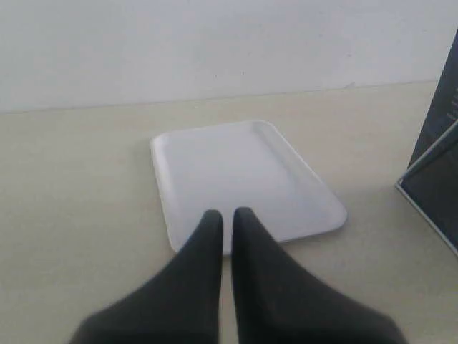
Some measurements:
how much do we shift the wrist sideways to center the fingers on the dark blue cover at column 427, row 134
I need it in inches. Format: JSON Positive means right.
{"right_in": 8.6}
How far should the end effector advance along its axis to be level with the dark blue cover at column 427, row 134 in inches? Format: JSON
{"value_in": 10.9}
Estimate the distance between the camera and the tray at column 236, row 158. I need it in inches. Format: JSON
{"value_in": 19.8}
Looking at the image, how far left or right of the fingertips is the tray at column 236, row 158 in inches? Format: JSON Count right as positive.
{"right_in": 0.4}
